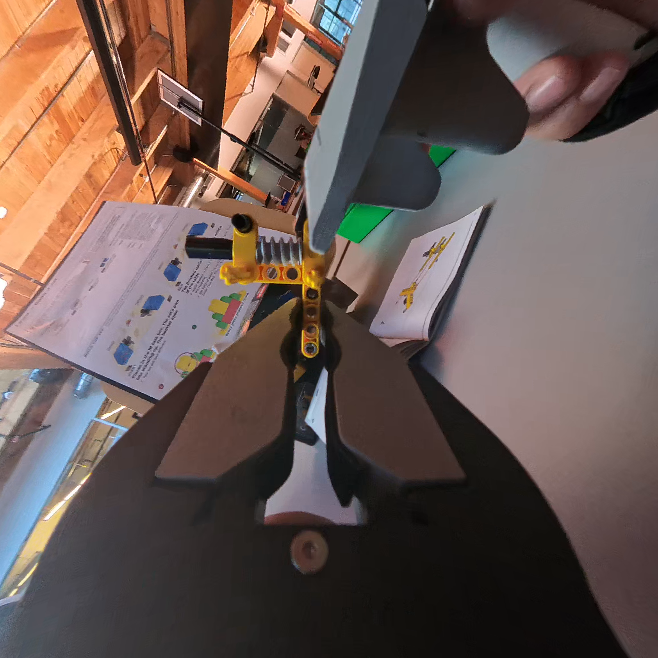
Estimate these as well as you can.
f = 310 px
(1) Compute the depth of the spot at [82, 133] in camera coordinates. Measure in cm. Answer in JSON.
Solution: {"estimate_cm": 386.1}
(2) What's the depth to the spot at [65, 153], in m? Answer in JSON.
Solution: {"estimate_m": 3.756}
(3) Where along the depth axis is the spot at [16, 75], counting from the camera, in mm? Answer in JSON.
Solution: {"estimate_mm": 2614}
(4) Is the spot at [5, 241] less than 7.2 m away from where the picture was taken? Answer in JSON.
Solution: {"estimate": true}
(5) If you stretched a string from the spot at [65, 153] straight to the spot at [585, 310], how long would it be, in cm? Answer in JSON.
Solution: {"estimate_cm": 540.5}
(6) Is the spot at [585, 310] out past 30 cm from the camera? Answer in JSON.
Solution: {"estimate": false}
